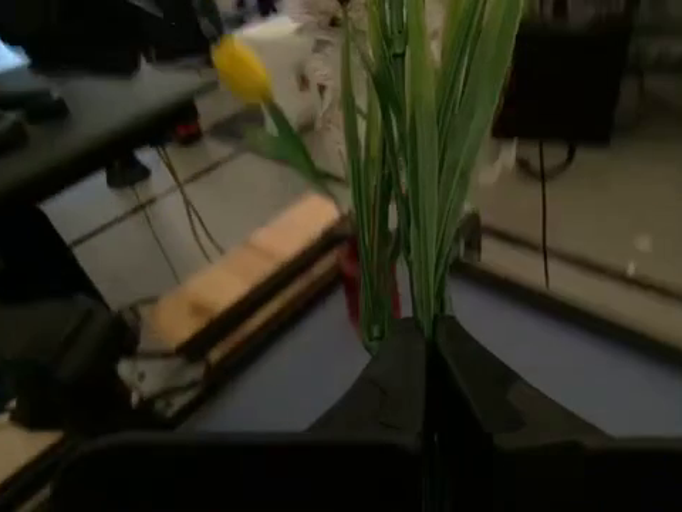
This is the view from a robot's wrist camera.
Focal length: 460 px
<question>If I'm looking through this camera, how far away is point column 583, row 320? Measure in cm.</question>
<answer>45.8 centimeters</answer>
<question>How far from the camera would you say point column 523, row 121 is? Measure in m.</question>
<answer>2.341 meters</answer>
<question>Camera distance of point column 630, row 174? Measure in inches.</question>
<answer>81.8 inches</answer>
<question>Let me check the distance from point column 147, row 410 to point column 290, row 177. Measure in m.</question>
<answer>2.176 meters</answer>
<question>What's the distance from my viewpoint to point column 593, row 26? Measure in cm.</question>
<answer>200.5 centimeters</answer>
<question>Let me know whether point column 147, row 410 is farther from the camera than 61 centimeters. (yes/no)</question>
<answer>No</answer>
